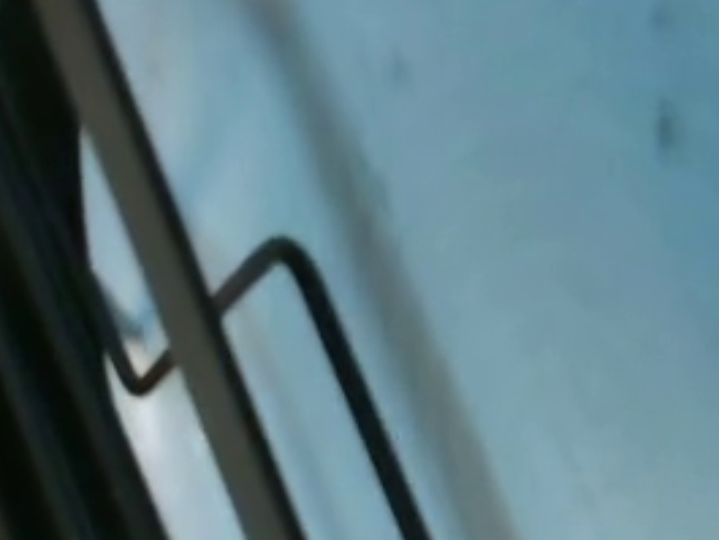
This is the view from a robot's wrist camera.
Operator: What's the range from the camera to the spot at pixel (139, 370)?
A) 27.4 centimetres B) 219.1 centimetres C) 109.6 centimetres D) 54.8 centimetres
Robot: A
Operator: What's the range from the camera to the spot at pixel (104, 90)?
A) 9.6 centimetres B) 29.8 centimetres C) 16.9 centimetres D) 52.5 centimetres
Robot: C
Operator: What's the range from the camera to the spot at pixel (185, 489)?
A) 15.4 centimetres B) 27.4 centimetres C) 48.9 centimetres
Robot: B
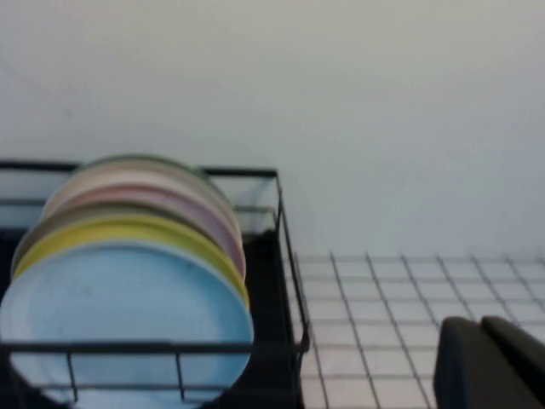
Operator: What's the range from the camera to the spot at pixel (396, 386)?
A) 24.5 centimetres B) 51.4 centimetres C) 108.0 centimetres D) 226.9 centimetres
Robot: B
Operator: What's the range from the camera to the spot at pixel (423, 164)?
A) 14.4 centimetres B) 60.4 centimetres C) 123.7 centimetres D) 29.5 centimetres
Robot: B
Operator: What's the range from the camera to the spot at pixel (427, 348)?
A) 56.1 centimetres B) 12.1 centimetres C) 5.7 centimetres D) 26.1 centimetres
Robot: A
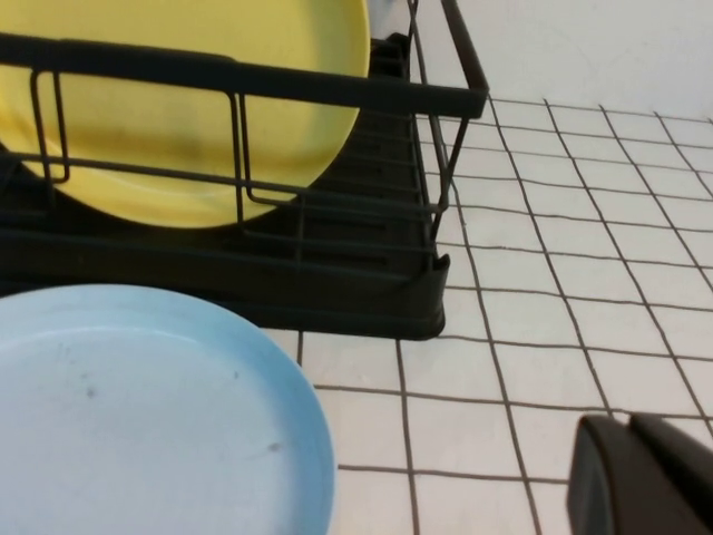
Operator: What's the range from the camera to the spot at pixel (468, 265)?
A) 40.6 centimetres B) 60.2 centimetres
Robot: A
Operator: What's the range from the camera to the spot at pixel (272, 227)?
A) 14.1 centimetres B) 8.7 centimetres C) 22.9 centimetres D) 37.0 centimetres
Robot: D
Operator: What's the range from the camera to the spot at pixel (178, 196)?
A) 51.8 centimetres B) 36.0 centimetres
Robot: B
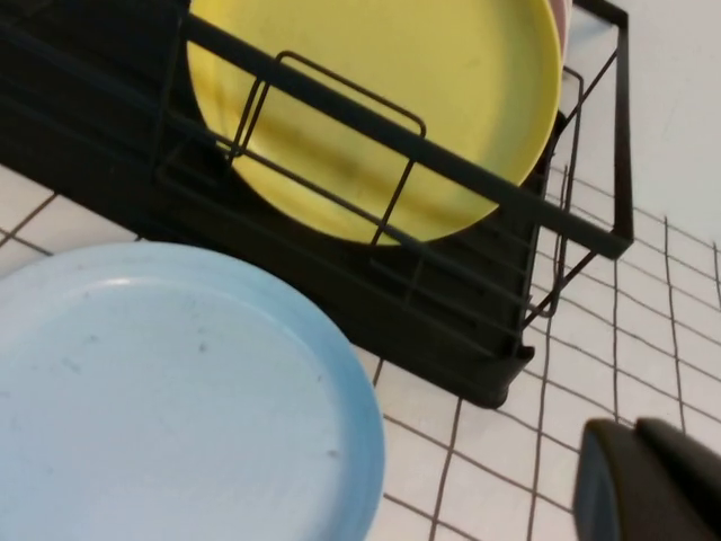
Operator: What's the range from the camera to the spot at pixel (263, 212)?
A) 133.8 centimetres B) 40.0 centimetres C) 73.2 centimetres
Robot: B
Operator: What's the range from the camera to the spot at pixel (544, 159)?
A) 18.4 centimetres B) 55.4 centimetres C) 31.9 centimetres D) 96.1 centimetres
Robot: B
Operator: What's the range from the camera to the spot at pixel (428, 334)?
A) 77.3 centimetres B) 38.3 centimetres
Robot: B
